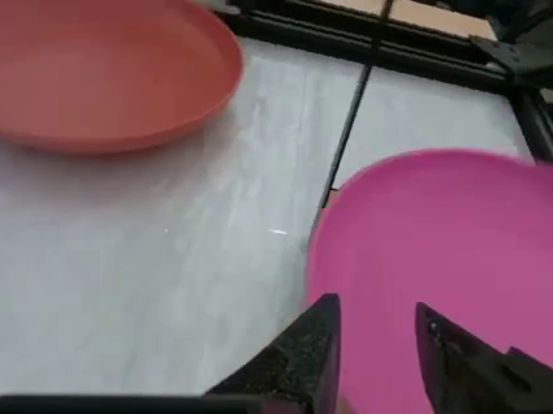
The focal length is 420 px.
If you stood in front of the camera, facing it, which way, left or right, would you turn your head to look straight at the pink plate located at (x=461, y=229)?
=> Left
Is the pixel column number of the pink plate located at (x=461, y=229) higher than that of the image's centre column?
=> Yes
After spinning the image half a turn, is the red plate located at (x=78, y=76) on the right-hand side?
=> Yes
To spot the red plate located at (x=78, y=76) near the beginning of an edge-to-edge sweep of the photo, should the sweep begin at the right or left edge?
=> Left
